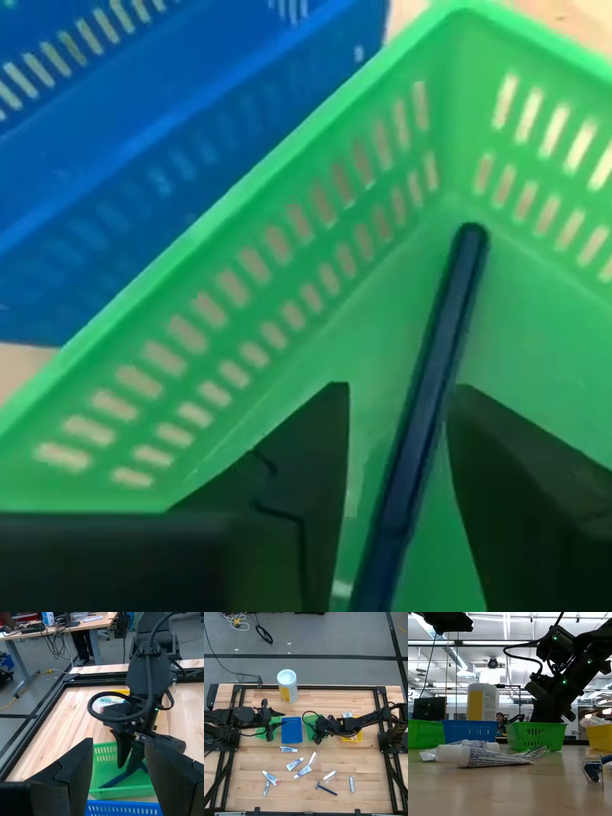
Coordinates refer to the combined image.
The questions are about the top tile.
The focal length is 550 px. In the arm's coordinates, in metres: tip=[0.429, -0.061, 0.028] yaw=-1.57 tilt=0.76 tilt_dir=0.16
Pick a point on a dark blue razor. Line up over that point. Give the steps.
Dark blue razor: at (424, 367)
Where the gripper would land: (417, 428)
Gap right in the picture: about 0.002 m
Gap up in the picture: about 0.015 m
Picture right, in the arm's axes = (cos(yaw), sin(yaw)) = (cos(-1.57), sin(-1.57)) = (0.001, -1.000)
Picture up, in the arm's axes = (-sin(yaw), cos(yaw)) = (1.000, 0.001)
Move = gap right * picture right + gap up * picture up = 0.002 * (0.001, -1.000) + 0.015 * (1.000, 0.001) = (0.015, -0.002) m
New position = tip + move = (0.429, -0.061) + (0.015, -0.002) = (0.444, -0.063) m
Length of the move = sqrt(0.015^2 + (-0.002)^2) = 0.015 m
Lined up already (within 0.02 m)? 0.015 < 0.02, so yes
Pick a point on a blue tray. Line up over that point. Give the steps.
Blue tray: at (72, 153)
Where the gripper would land: (417, 428)
Gap right in the picture: about -0.116 m
Gap up in the picture: about 0.098 m
Picture right, in the arm's axes = (cos(yaw), sin(yaw)) = (cos(-1.57), sin(-1.57)) = (0.001, -1.000)
Picture up, in the arm's axes = (-sin(yaw), cos(yaw)) = (1.000, 0.001)
Move = gap right * picture right + gap up * picture up = -0.116 * (0.001, -1.000) + 0.098 * (1.000, 0.001) = (0.098, 0.116) m
New position = tip + move = (0.429, -0.061) + (0.098, 0.116) = (0.527, 0.055) m
Length of the move = sqrt(0.098^2 + 0.116^2) = 0.152 m
Lined up already (within 0.02 m)? 0.152 >= 0.02, so no
